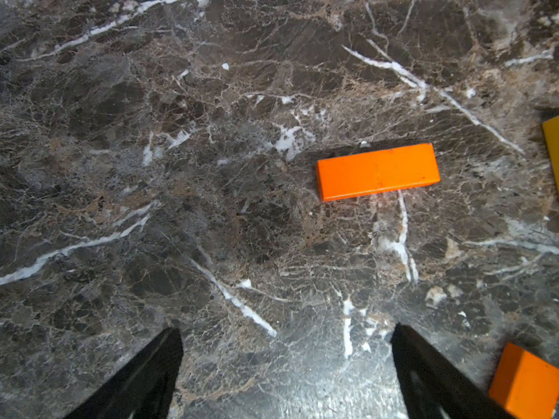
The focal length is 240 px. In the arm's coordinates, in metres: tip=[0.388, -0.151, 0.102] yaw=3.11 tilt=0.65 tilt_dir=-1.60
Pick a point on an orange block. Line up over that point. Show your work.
Orange block: at (367, 173)
Where the gripper would land: (283, 296)
Error right in the picture ≈ 0.063 m
Error up in the picture ≈ 0.085 m
Picture right, in the arm's axes = (cos(yaw), sin(yaw)) = (cos(3.11), sin(3.11)) = (-1.000, 0.032)
Picture up, in the arm's axes = (-sin(yaw), cos(yaw)) = (-0.032, -1.000)
Move = error right × picture right + error up × picture up = 0.063 × (-1.000, 0.032) + 0.085 × (-0.032, -1.000) = (-0.066, -0.083) m
New position = tip + move = (0.388, -0.151) + (-0.066, -0.083) = (0.322, -0.234) m
Distance to move = √((-0.066)² + (-0.083)²) = 0.106 m
Already lined up (within 0.02 m)? 0.106 ≥ 0.02, so no
